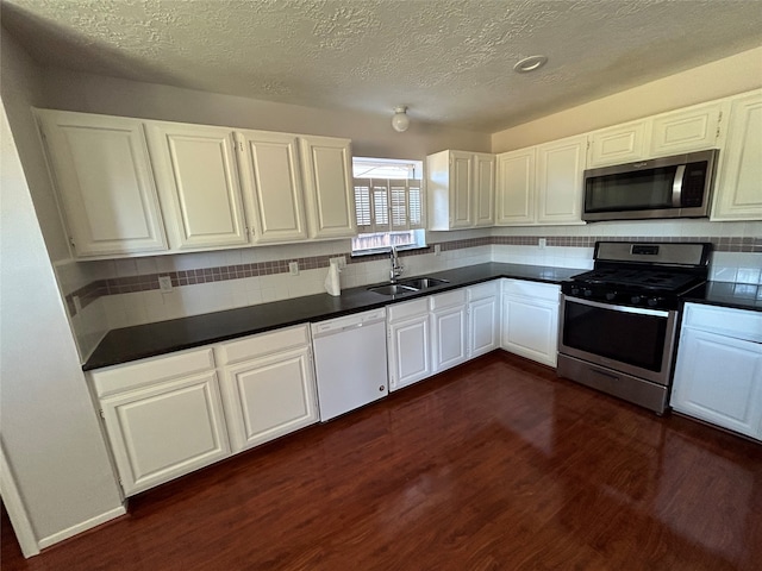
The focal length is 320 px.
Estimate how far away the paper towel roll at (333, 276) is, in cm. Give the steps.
Endpoints: (332, 260), (332, 296)
Real span ≈ 30.6 cm
Span in pixels = 296 - 260 = 36 px
Depth = focal length · real span / span in pixels = 320 · 30.6 / 36 = 272.0 cm
